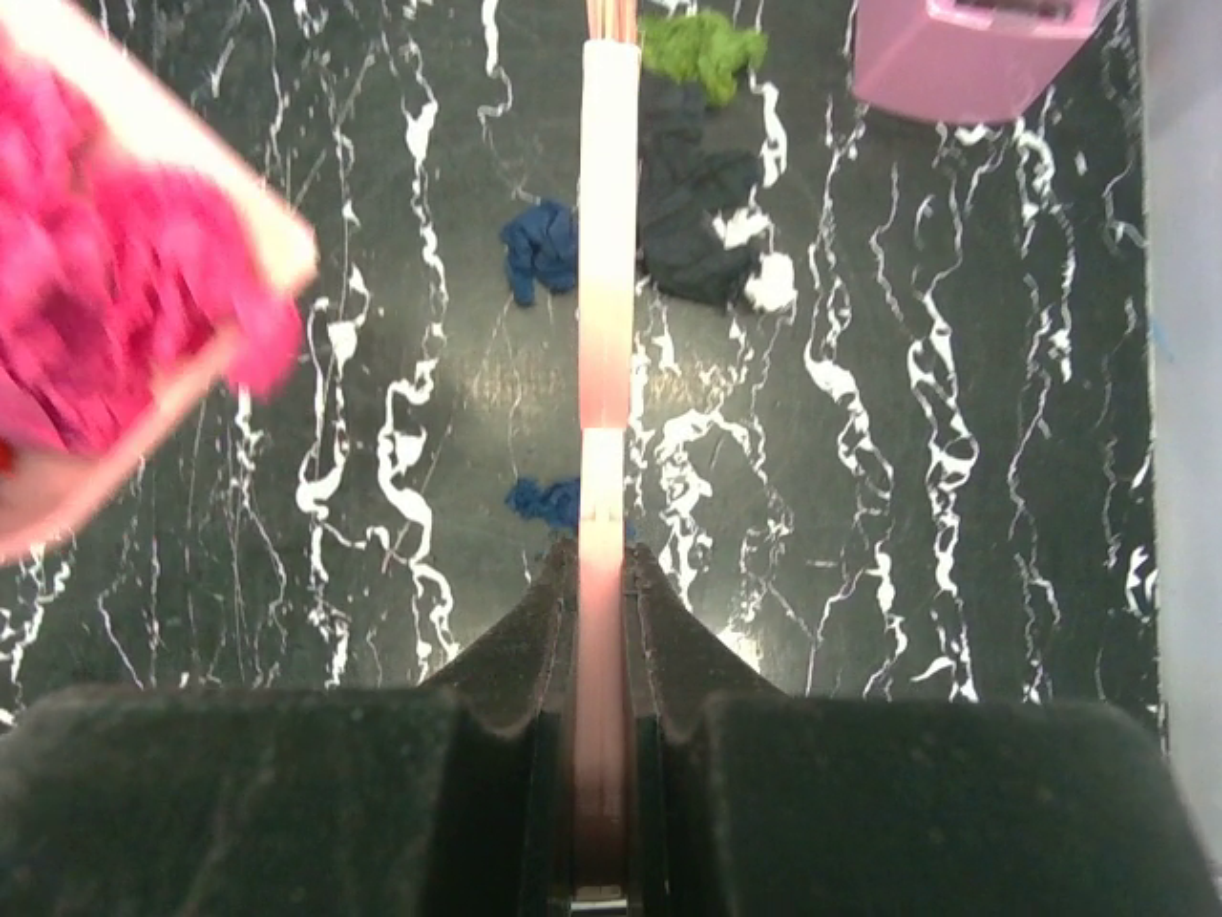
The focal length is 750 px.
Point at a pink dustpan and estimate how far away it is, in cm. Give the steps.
Pixel: (961, 62)
Opposite edges: (854, 62), (1068, 62)
Size in the image = 1068 − 854 = 214 px
True size ≈ 9.7 cm
Depth = focal length × true size / size in the image = 750 × 9.7 / 214 = 34.0 cm
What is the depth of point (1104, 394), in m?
0.396
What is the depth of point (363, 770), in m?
0.032
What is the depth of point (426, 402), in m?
0.366
